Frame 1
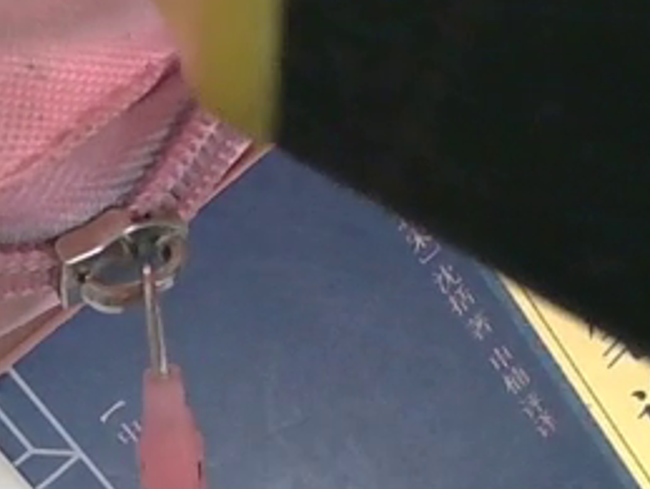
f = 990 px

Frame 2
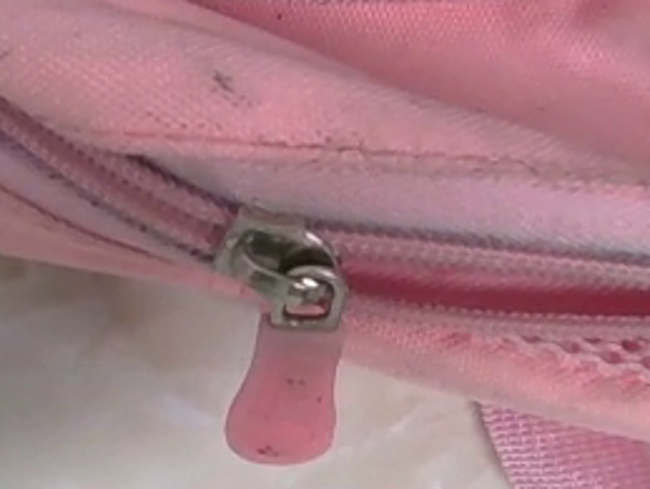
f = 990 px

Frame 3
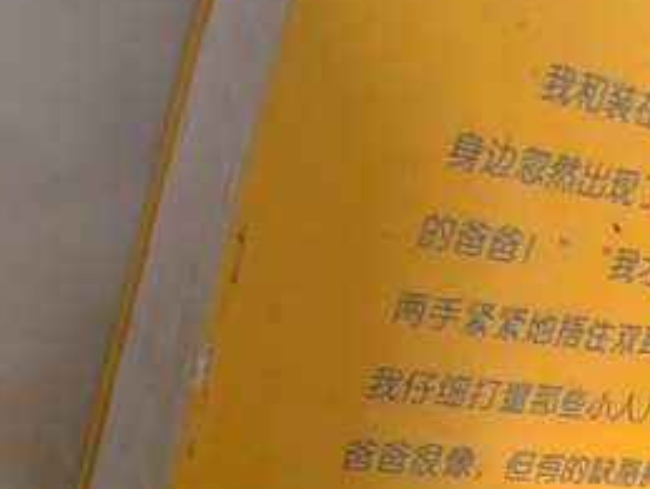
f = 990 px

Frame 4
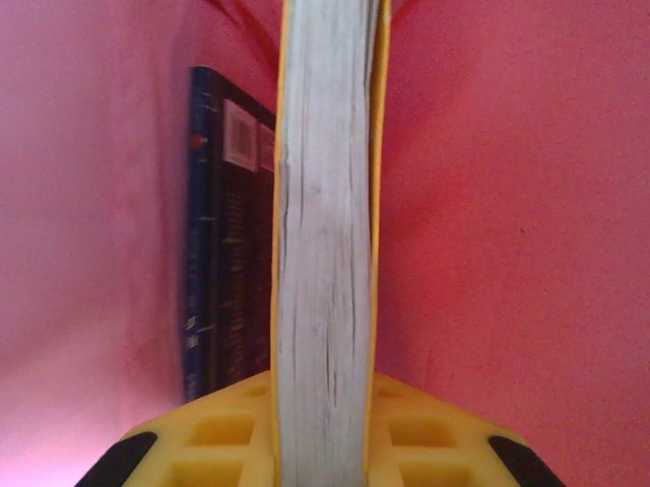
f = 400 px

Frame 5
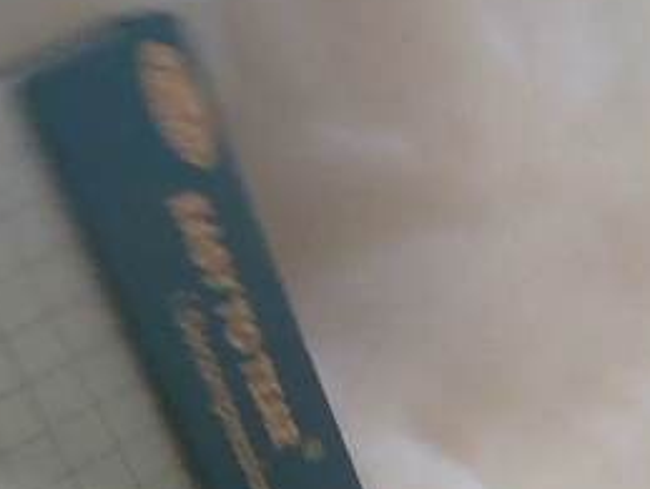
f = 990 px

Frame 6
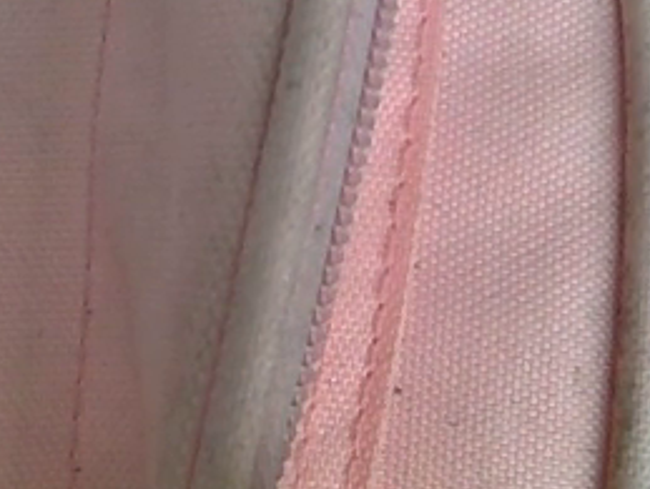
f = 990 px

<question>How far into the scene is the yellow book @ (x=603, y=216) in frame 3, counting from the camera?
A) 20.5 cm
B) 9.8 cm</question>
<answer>B</answer>
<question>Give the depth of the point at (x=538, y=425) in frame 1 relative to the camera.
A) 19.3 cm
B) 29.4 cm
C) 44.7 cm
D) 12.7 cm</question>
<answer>A</answer>
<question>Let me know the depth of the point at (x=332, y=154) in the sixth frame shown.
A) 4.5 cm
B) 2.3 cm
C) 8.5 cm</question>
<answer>C</answer>
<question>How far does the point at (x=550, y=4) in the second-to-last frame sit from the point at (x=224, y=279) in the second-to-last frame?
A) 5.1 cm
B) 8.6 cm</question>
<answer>A</answer>
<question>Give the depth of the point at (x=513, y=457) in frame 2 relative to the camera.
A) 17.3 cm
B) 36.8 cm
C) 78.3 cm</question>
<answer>A</answer>
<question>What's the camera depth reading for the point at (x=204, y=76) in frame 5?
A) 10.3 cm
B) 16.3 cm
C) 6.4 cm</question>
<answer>A</answer>
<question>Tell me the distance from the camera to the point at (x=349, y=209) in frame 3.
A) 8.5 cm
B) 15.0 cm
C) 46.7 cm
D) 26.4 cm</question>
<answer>A</answer>
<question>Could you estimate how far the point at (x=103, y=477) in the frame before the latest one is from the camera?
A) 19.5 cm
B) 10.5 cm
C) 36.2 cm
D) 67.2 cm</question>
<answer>B</answer>
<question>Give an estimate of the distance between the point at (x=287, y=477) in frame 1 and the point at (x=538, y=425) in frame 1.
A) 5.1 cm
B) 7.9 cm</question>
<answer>A</answer>
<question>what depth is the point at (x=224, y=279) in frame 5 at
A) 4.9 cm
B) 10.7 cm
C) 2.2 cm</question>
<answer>B</answer>
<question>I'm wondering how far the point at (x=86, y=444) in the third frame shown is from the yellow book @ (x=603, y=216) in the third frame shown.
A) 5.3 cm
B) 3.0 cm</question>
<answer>A</answer>
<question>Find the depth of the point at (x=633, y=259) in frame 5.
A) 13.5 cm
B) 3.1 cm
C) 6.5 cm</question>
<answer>A</answer>
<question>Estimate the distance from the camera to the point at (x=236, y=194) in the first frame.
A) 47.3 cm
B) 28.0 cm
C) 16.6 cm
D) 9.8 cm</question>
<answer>C</answer>
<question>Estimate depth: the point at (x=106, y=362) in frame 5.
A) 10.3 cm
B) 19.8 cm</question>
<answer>A</answer>
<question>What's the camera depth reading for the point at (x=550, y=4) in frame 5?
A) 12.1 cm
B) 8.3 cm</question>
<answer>A</answer>
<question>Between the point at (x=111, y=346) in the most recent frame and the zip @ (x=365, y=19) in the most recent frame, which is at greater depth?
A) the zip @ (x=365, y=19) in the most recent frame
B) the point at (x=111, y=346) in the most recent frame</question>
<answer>B</answer>
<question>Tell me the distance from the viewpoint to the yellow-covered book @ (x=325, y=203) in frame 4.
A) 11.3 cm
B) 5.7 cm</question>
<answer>B</answer>
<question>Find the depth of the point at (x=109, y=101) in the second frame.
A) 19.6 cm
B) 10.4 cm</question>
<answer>B</answer>
